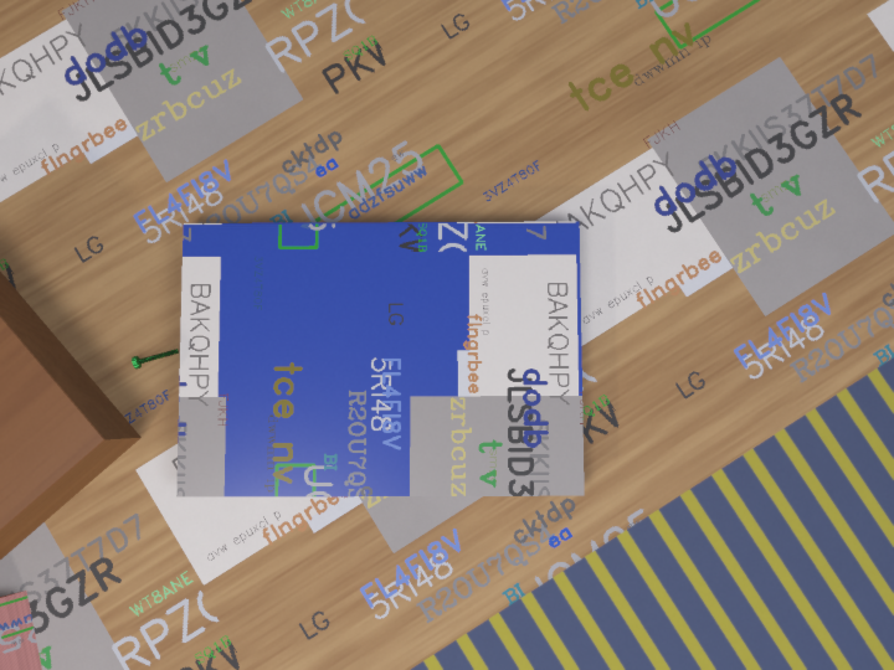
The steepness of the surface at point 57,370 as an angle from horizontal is 90 deg.
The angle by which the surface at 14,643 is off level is 41 deg.
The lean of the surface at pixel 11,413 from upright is 90 deg.
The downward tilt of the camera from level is 85 deg.
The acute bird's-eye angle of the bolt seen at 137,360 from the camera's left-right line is 16 deg.
